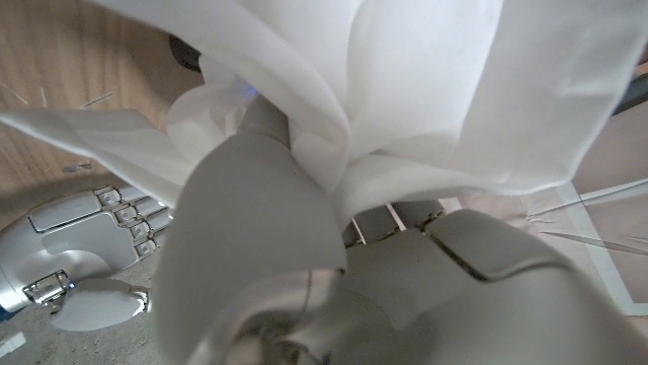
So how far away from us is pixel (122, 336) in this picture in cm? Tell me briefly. The scene depth at pixel (122, 336) is 57.5cm.
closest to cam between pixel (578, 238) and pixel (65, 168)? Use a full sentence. Between pixel (578, 238) and pixel (65, 168), the lens is nearest to pixel (65, 168).
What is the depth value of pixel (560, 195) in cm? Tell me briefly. Measured from the camera, pixel (560, 195) is 33.6cm away.
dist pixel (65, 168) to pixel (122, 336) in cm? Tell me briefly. The real-world distance between pixel (65, 168) and pixel (122, 336) is approximately 59.4cm.
